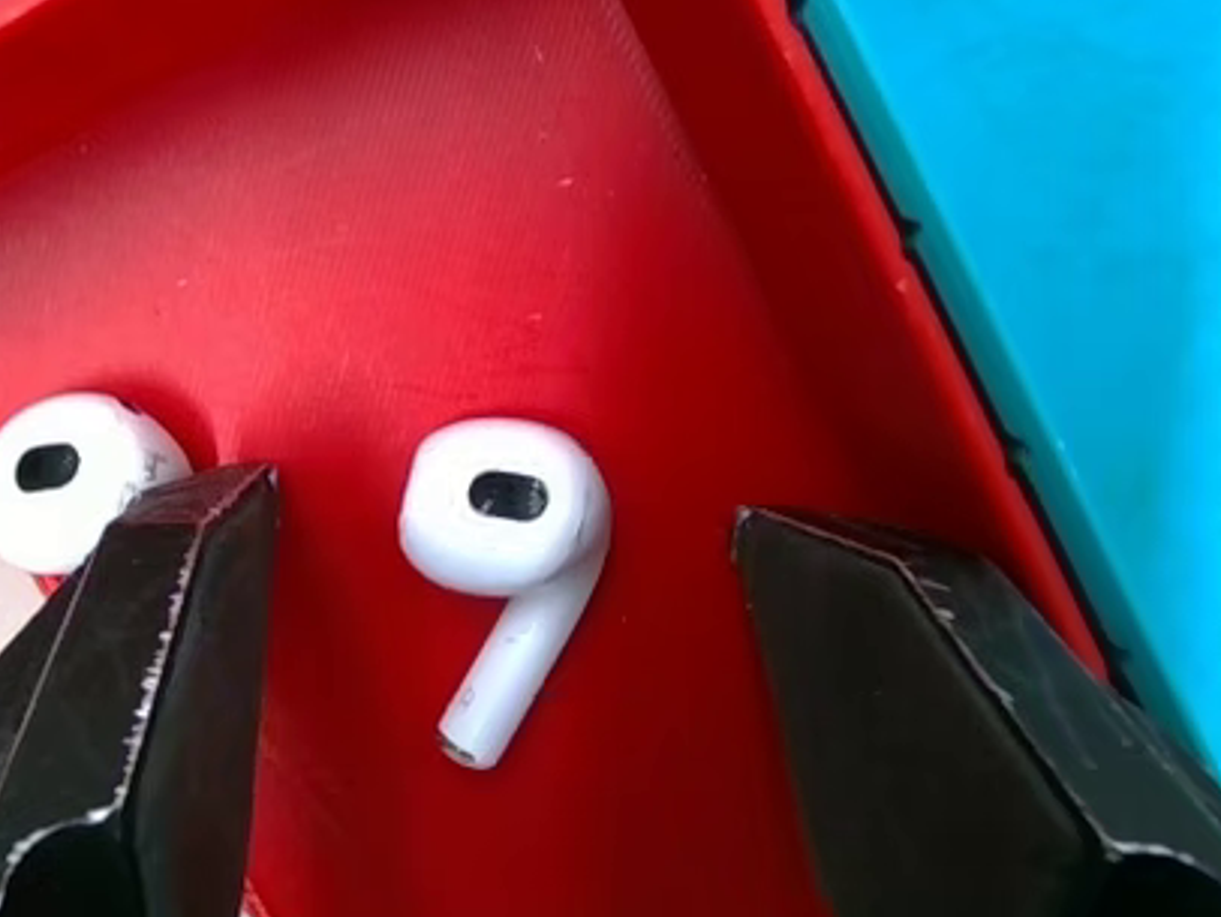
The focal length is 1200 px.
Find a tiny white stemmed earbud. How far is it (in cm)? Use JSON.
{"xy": [503, 503], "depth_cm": 9.6}
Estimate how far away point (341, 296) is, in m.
0.104
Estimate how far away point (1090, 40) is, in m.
0.105
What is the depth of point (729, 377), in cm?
10.4
